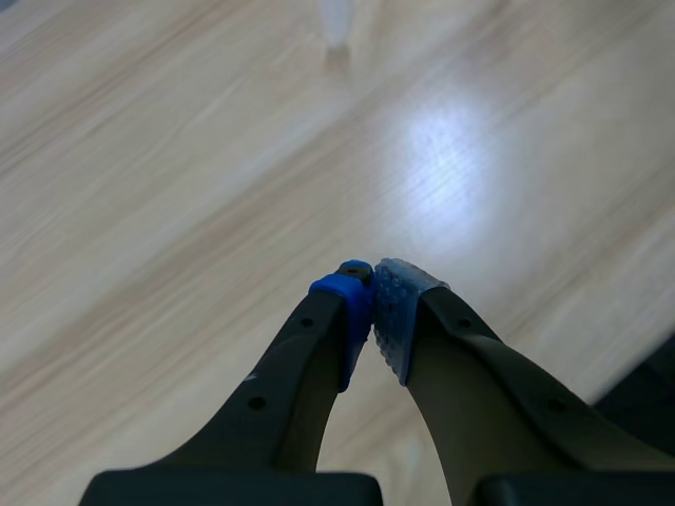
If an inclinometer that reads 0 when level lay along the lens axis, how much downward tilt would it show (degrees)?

61

